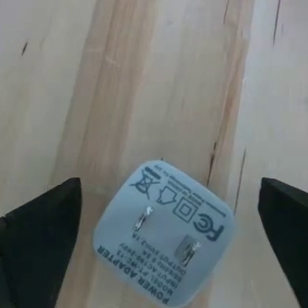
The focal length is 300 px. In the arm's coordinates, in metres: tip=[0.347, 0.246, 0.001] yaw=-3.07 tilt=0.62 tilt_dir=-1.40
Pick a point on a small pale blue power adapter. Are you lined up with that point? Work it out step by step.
Small pale blue power adapter: pixel (164, 235)
Going straight down, the gripper lands at: (177, 193)
Offset right in the picture ≈ -0.004 m
Offset up in the picture ≈ -0.013 m
Picture right, in the arm's axes = (cos(yaw), sin(yaw)) = (cos(-3.07), sin(-3.07)) = (-0.997, -0.072)
Picture up, in the arm's axes = (-sin(yaw), cos(yaw)) = (0.072, -0.997)
Move = offset right × picture right + offset up × picture up = -0.004 × (-0.997, -0.072) + (-0.013) × (0.072, -0.997) = (0.003, 0.013) m
Target = tip + move = (0.347, 0.246) + (0.003, 0.013) = (0.350, 0.259) m
Length of the move = √(0.003² + 0.013²) = 0.013 m
Lined up (within 0.02 m)? 0.013 < 0.02, so yes
